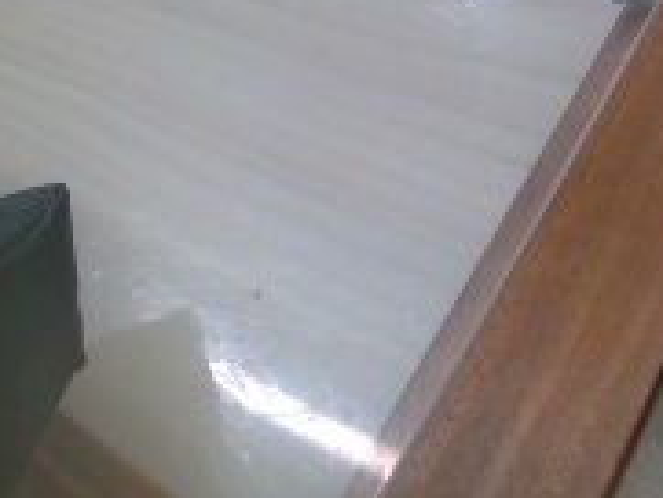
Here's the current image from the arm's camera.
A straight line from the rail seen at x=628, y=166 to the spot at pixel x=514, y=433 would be 3 cm long.
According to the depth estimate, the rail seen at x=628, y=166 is 9 cm from the camera.
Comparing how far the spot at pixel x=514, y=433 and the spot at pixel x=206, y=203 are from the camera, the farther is the spot at pixel x=206, y=203.
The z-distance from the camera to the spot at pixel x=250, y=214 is 16 cm.
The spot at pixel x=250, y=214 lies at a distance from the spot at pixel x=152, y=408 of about 4 cm.
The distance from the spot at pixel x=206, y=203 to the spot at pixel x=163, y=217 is 1 cm.
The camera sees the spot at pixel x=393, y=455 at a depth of 11 cm.
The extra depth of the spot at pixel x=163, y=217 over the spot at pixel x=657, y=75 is 7 cm.
